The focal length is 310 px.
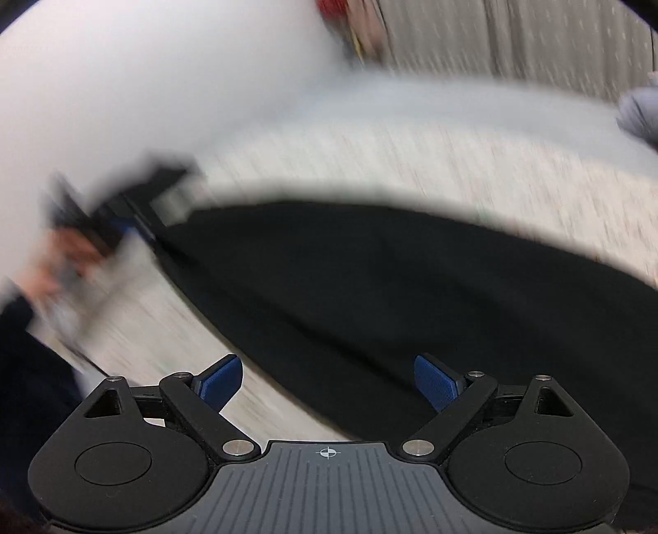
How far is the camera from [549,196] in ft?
1.008

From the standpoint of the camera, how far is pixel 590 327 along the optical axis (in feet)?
0.601

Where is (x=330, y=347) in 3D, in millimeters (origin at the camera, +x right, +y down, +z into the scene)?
(0, 51, 244)

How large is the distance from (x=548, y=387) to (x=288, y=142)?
2.126 ft

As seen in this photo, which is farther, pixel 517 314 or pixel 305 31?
pixel 305 31

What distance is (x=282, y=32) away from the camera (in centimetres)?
153.1

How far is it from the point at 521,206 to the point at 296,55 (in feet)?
6.914

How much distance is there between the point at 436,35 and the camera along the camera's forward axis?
5.100ft

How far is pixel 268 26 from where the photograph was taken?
1431 millimetres

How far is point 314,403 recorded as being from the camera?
218 mm

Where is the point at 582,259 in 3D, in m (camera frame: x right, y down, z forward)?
(0.248, -0.025, 0.226)

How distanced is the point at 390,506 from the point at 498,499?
0.064 feet

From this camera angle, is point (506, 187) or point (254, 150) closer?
point (506, 187)

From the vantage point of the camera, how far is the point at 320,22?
173.4cm

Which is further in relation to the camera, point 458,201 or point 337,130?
point 337,130

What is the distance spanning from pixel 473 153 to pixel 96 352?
662mm

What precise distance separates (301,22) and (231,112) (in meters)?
0.971

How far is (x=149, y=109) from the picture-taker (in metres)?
1.111

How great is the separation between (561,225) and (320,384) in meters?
0.306

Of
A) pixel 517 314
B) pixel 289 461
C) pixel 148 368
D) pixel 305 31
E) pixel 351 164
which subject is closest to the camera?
pixel 289 461

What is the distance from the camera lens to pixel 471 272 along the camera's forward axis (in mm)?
255

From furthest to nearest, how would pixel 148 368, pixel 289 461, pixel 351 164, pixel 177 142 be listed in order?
pixel 177 142 > pixel 351 164 > pixel 148 368 > pixel 289 461

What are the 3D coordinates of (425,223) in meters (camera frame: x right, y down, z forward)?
(0.101, -0.065, 0.312)
